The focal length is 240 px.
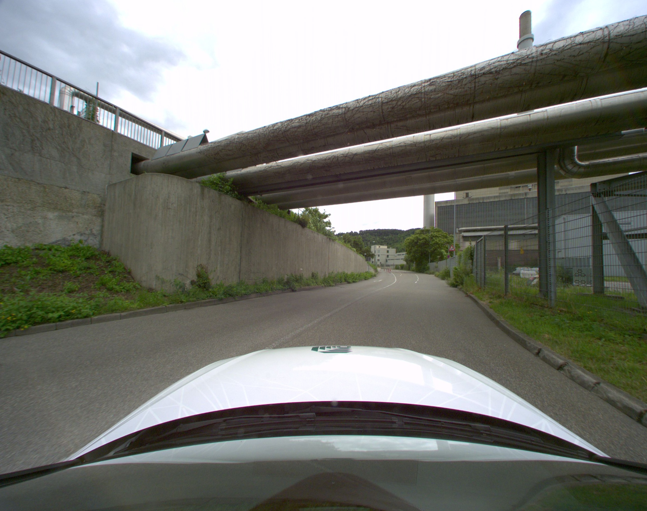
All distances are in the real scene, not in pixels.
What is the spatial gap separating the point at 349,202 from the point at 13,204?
509 inches

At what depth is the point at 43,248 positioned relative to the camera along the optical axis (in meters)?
7.87

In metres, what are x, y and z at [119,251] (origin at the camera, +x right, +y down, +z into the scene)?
(-7.77, -0.10, 9.03)

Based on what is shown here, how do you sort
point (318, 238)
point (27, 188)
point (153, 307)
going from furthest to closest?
point (318, 238), point (27, 188), point (153, 307)

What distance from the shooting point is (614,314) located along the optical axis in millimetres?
4312

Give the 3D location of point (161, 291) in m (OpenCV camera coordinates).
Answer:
(-5.46, 1.21, 7.94)

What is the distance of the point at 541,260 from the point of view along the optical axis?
6.41m

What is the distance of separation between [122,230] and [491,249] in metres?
14.5

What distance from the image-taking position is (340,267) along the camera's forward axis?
23565mm

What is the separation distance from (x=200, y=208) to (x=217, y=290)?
3.15m

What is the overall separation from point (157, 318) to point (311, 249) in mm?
11823

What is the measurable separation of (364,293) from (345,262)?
13.8 m

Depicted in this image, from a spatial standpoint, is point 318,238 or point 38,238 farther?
point 318,238

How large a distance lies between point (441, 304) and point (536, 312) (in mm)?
2994

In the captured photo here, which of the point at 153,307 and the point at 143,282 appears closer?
the point at 153,307

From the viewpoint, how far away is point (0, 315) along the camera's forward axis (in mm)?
4683

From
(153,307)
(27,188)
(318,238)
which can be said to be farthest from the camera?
(318,238)

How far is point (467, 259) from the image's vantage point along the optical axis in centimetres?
1627

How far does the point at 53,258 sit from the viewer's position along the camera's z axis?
720 centimetres

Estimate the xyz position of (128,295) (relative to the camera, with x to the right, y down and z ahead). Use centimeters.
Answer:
(-597, 123, 725)

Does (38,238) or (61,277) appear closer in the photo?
(61,277)

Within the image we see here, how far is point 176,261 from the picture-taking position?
8493 mm

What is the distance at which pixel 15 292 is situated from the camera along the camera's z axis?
5.79 metres
